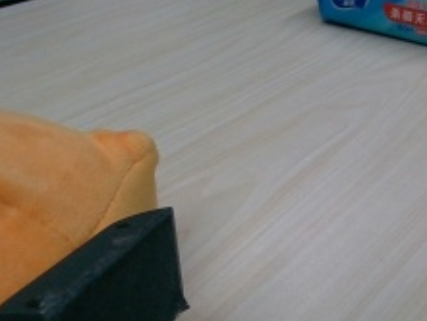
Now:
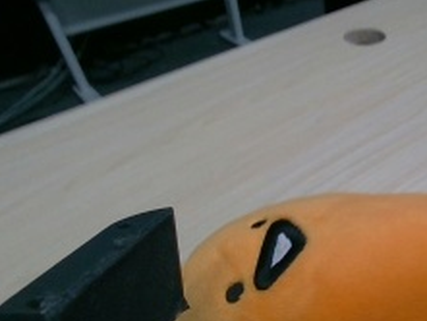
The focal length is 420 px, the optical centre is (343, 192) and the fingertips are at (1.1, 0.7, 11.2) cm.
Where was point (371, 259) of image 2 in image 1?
out of view
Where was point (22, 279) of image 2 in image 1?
out of view
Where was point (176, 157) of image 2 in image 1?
out of view
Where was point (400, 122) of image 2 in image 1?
[182, 70]
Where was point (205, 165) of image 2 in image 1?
out of view
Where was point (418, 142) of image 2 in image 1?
[192, 89]
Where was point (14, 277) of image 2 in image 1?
out of view
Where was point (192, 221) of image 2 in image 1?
out of view
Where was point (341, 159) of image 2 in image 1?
[89, 113]
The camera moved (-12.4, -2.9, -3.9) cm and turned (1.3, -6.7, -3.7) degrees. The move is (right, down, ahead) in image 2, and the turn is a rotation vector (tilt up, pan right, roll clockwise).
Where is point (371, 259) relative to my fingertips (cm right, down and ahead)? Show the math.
Match in image 1: out of view, so can't triangulate
Depth ≈ 9.0 cm
Right of the camera = (x - centre x) × depth / focal length = (371 - 343) × 9.0 / 420 = 0.6 cm
Down from the camera = (y - centre y) × depth / focal length = (259 - 192) × 9.0 / 420 = 1.4 cm
From the fingertips = (right, down, depth) - fingertips = (0.6, 1.4, 9.0) - (1.1, 0.7, 11.2) = (-0.5, 0.7, -2.2) cm
Would the fingertips close on that exact spot? yes
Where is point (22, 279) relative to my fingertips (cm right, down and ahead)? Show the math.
Match in image 1: out of view, so can't triangulate
Depth ≈ 24.7 cm
Right of the camera ≈ -19.2 cm
Down from the camera ≈ 5.2 cm
From the fingertips = (right, down, depth) - fingertips = (-19.2, 5.2, 24.7) - (1.1, 0.7, 11.2) = (-20.3, 4.5, 13.5) cm
Would the fingertips close on that exact spot? no
